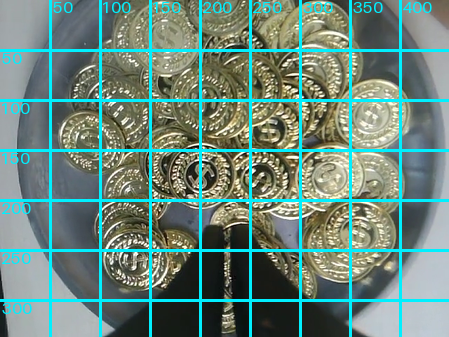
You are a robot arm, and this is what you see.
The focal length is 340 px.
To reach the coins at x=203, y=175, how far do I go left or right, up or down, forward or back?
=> Left 0.011m, up 0.008m, forward 0.047m.
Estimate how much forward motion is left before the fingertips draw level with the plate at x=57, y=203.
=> 0.054m.
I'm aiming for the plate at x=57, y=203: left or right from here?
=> Left.
